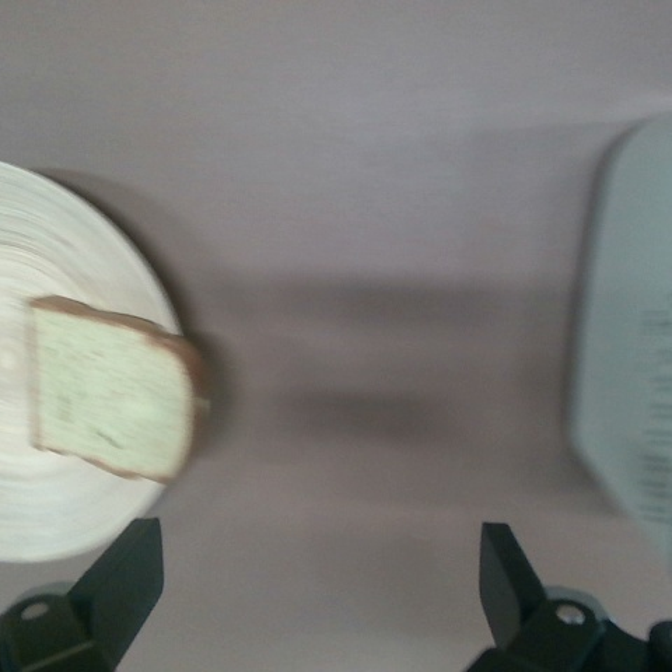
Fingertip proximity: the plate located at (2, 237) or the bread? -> bread
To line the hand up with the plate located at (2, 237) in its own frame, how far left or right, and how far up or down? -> left 0.243 m, up 0.105 m
